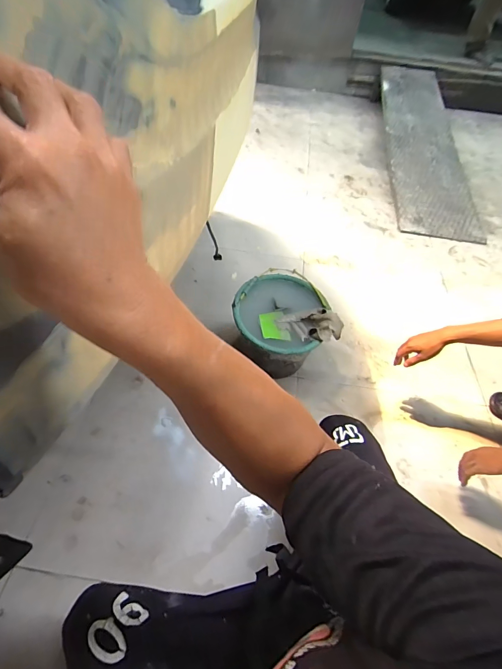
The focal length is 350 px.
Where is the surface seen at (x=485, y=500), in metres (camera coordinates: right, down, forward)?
(0.601, 0.424, 0.923)

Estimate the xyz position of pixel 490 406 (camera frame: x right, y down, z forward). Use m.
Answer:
(0.748, 0.223, 1.118)

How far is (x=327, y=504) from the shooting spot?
0.263 metres

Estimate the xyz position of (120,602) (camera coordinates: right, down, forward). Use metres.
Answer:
(-0.211, 0.431, 0.573)

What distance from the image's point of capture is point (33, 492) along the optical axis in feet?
2.861

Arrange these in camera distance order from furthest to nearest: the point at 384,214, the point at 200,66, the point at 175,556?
1. the point at 384,214
2. the point at 175,556
3. the point at 200,66

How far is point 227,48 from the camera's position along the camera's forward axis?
492mm

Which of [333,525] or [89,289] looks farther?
[333,525]

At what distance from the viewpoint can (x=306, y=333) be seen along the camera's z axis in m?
0.999

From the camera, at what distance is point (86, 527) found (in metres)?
0.848

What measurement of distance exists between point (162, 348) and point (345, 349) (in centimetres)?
106.3

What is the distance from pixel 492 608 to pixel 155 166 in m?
0.412

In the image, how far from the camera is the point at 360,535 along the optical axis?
0.793ft

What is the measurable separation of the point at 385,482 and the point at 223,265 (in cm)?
124.5

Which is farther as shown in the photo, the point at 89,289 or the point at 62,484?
the point at 62,484

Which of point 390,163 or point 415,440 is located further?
point 390,163

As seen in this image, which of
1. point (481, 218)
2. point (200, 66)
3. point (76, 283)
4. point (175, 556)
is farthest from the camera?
point (481, 218)

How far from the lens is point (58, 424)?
31.7 cm

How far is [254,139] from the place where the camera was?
91.92 inches

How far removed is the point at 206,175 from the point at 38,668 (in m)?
0.942

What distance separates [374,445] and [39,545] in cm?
78.7

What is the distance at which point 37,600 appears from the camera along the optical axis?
28.85 inches

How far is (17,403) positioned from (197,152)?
340mm
